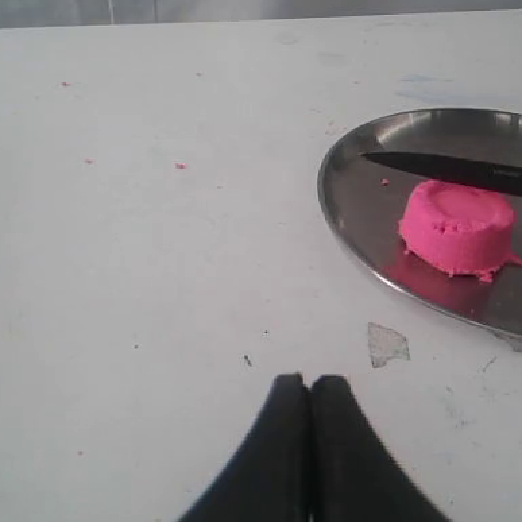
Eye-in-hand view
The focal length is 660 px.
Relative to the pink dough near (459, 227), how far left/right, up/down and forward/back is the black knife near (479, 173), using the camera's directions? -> Right by 11 millimetres, up by 31 millimetres, back by 0 millimetres.
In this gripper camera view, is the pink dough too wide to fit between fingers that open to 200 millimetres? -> No.
